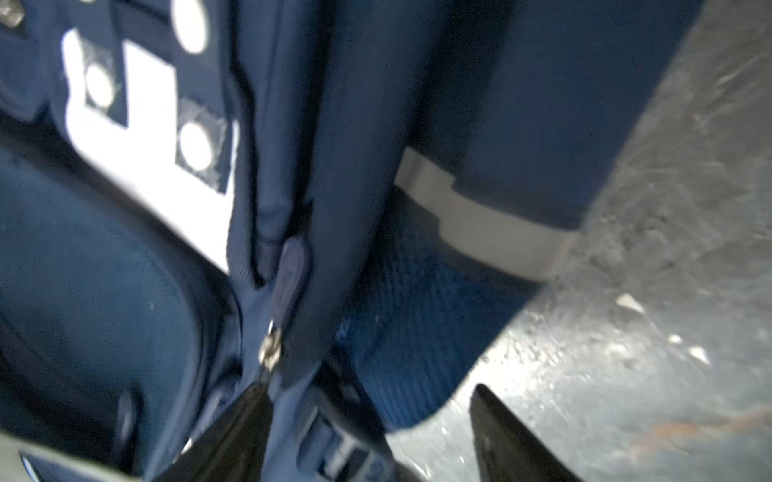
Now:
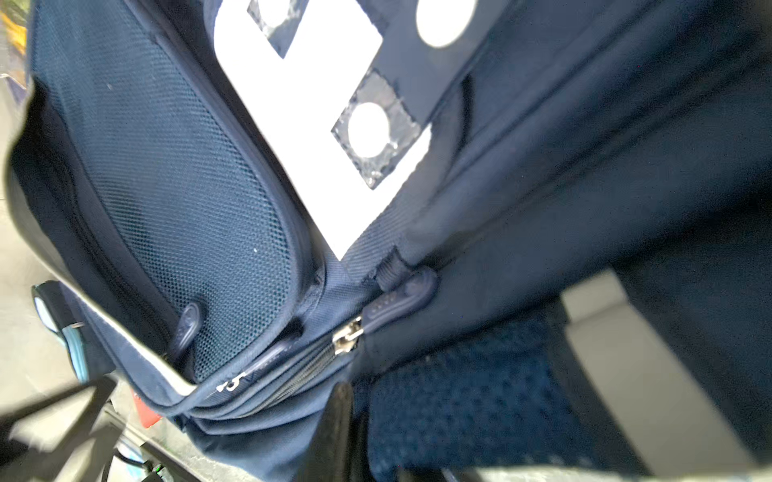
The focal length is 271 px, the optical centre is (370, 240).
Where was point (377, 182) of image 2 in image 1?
moved
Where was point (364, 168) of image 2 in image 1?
moved
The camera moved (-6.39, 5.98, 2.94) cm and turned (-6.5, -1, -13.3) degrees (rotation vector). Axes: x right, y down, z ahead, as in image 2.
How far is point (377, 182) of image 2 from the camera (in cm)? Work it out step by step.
Match in image 1: it moved, so can't triangulate
Depth by eye: about 7.8 cm
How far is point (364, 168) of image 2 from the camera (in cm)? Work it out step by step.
Match in image 1: it moved, so can't triangulate
Depth by eye: about 7.8 cm
